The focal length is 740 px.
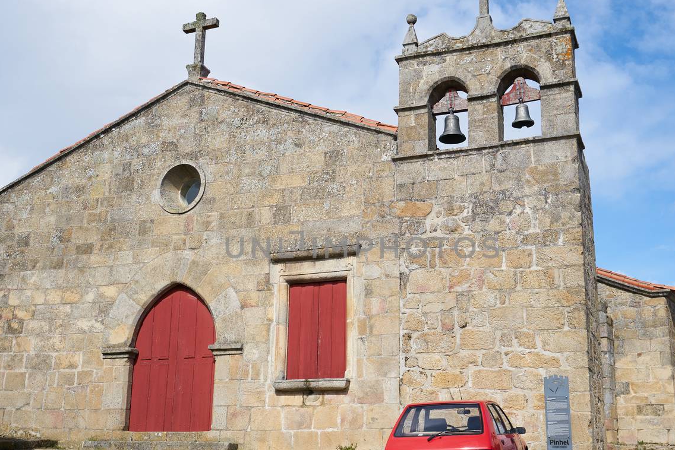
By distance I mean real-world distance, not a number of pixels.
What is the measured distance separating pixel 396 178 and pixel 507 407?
150 inches

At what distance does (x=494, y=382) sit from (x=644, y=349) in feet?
18.1

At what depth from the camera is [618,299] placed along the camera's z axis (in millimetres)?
14791

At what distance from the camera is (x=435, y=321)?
10686mm

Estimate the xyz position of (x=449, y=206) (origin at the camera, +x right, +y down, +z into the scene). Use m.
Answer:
(1.68, -0.27, 11.08)

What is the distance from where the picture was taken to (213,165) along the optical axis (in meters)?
12.9

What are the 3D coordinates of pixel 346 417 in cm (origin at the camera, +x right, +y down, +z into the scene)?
(13, 284, 1085)

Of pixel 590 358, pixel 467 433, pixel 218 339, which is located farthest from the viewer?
pixel 218 339

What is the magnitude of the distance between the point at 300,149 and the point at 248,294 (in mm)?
2524

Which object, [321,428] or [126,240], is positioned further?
[126,240]

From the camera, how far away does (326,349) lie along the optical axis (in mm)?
11369

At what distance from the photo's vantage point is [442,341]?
10582 millimetres

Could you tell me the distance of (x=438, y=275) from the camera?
35.6 feet

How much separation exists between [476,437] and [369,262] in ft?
13.3

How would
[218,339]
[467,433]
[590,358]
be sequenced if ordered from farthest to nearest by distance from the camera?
1. [218,339]
2. [590,358]
3. [467,433]

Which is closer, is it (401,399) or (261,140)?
(401,399)

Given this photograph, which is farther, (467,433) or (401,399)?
(401,399)

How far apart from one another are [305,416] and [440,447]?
12.0 ft

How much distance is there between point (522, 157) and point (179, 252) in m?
5.91

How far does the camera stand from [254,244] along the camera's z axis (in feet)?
40.0

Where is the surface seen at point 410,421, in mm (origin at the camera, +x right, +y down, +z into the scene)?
(852, 2279, 8537)

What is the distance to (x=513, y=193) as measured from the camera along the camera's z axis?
10709 millimetres

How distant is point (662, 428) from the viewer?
13.8m
